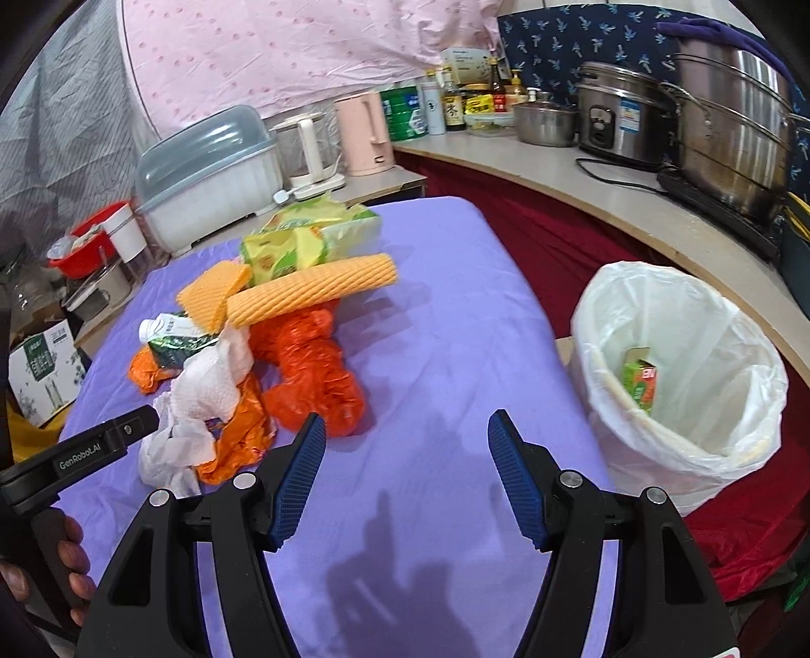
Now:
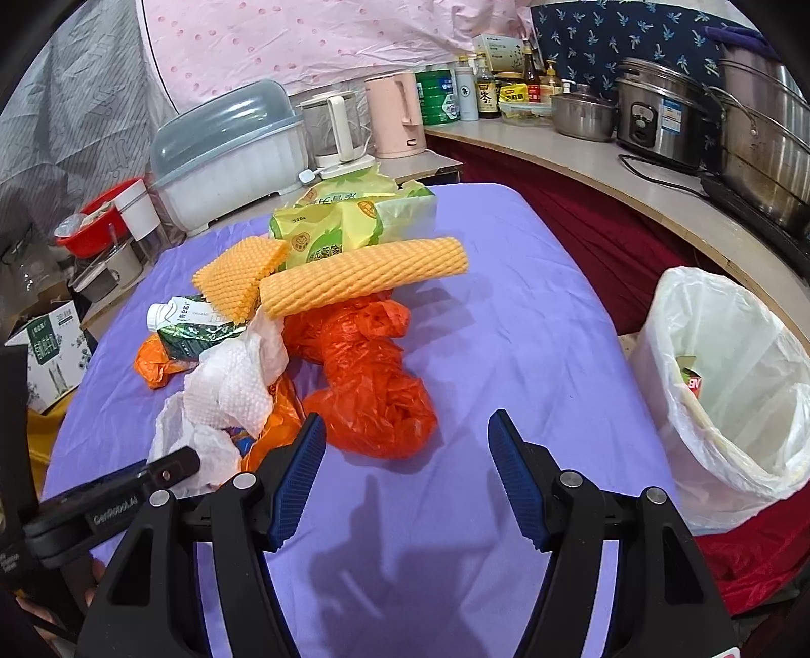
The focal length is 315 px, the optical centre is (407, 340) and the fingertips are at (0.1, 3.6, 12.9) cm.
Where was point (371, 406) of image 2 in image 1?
[309, 393]
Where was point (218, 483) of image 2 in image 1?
[198, 464]
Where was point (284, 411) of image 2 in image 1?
[249, 403]
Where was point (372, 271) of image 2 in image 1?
[313, 286]
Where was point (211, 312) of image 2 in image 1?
[192, 325]
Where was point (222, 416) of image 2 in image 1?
[200, 408]
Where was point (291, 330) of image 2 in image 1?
[256, 338]
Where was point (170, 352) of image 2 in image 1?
[159, 361]
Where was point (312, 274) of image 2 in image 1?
[266, 291]
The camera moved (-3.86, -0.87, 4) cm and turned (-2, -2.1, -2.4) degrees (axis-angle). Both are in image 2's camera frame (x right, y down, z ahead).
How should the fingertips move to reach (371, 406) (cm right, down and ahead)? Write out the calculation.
Match in image 1: (309, 393)
Lens distortion: too large to triangulate
Estimated depth ~ 16.0 cm
Right of the camera = (x - centre x) * depth / focal length = (371 - 407) * 16.0 / 315 = -1.8 cm
Down from the camera = (y - centre y) * depth / focal length = (406 - 340) * 16.0 / 315 = 3.4 cm
From the fingertips = (right, down, depth) - fingertips = (-1.8, 3.4, 16.0) - (0.1, 3.6, 12.9) = (-1.9, -0.2, 3.1) cm
Between the fingers? no
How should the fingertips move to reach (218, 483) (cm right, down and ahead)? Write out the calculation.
Match in image 1: (198, 464)
Lens distortion: large, but it has little effect on this depth
With the camera's turn undone = (198, 464) rotated by (2, 2.1, 2.4) degrees = (212, 441)
Disparity in y = 441 - 483 = -42 px
Pixels from centre = 441 - 340 = 101 px
Depth = (focal length * move down - pixels from centre * move ahead) / disparity = (315 * (-0.87) - 101 * 4) / (-42) = (-274.05 - 404) / (-42) = -678.05 / (-42) = 16.1 cm
Right of the camera ~ -12.2 cm
Down from the camera ~ 9.2 cm
From the fingertips = (right, down, depth) - fingertips = (-12.2, 9.2, 16.1) - (0.1, 3.6, 12.9) = (-12.3, 5.6, 3.2) cm
Between the fingers? no
